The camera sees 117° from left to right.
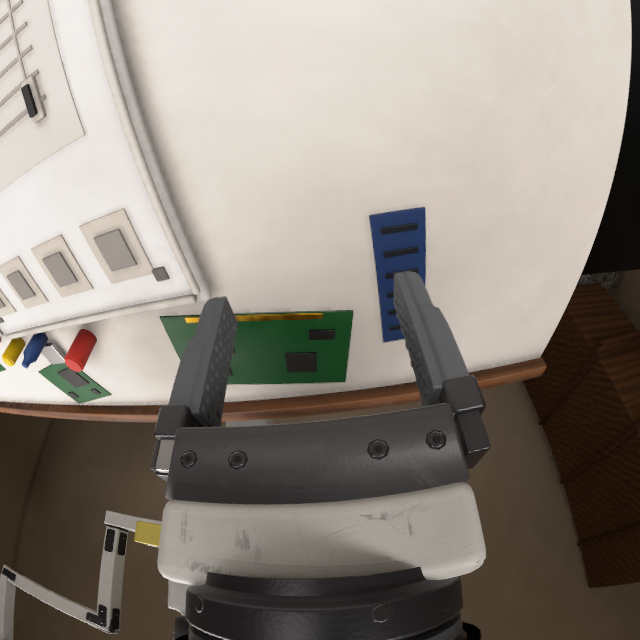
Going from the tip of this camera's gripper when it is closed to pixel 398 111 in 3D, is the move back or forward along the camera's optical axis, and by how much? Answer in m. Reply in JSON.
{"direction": "forward", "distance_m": 0.097}

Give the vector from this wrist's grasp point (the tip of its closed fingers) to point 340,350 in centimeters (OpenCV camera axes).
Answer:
(3.3, 5.3, 31.6)

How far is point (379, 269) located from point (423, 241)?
0.060 metres

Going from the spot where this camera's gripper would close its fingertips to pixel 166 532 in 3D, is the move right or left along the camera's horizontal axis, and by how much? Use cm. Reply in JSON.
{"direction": "left", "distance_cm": 3.0}

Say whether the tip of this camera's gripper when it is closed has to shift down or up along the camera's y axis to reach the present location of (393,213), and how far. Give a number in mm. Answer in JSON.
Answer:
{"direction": "up", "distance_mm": 99}

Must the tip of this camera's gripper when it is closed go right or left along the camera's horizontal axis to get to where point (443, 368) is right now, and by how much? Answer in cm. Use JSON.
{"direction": "right", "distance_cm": 4.0}

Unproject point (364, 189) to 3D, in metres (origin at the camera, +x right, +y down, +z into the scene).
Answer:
(0.043, -0.126, 0.282)

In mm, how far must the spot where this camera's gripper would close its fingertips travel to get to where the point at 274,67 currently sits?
213

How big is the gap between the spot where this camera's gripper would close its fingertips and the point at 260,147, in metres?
0.194

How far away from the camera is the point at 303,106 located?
0.224m

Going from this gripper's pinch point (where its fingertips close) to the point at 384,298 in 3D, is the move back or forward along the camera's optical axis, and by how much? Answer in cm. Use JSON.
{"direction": "forward", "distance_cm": 24.9}

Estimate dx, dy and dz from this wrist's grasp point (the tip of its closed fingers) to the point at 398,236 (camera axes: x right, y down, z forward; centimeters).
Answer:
(8.7, -8.0, 18.8)

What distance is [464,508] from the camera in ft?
0.161

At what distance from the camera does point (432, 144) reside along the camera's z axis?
248 millimetres

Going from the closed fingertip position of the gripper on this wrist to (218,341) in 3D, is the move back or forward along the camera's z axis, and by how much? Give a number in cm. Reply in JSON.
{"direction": "back", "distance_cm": 1.8}

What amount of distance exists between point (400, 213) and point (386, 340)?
194 millimetres

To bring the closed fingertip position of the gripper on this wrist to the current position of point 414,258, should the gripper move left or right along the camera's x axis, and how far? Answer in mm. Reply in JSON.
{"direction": "right", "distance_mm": 110}

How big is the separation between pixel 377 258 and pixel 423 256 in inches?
2.12

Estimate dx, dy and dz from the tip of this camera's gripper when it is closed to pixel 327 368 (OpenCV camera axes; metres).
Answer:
(0.015, 0.083, 0.345)

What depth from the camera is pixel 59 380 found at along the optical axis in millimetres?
495
